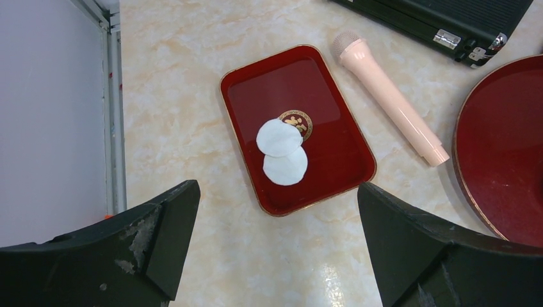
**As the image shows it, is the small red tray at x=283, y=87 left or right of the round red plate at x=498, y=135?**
left

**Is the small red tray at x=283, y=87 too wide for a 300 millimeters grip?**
no

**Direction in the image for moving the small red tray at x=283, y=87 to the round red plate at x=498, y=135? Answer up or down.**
down

